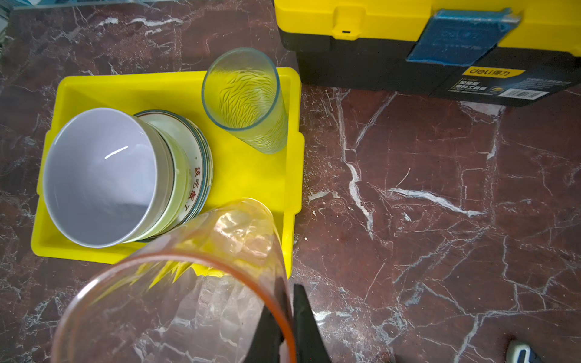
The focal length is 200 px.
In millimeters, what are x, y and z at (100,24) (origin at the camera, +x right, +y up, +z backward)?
(-396, 307, -437)

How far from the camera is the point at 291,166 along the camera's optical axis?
0.240 m

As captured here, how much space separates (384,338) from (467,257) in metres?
0.160

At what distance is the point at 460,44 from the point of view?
0.634ft

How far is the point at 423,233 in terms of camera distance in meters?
0.299

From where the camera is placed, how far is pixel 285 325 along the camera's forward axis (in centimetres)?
7.0

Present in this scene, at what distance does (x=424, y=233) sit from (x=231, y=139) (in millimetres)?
332

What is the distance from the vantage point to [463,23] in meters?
0.175

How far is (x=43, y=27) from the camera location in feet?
1.516

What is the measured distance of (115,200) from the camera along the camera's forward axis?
292mm

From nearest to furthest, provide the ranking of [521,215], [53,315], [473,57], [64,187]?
[473,57]
[64,187]
[521,215]
[53,315]

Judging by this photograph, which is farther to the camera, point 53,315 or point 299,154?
point 53,315

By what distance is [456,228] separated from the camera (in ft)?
0.963

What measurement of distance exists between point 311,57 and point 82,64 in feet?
1.638

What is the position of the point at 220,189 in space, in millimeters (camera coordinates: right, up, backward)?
(-110, -19, -349)

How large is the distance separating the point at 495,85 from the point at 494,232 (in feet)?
0.611

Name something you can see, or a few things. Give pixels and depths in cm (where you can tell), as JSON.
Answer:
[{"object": "clear tumbler", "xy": [245, 100]}, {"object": "lilac bowl", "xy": [97, 176], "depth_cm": 28.6}, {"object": "orange-tinted tumbler", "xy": [188, 283]}]

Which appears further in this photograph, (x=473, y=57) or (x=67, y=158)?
(x=67, y=158)
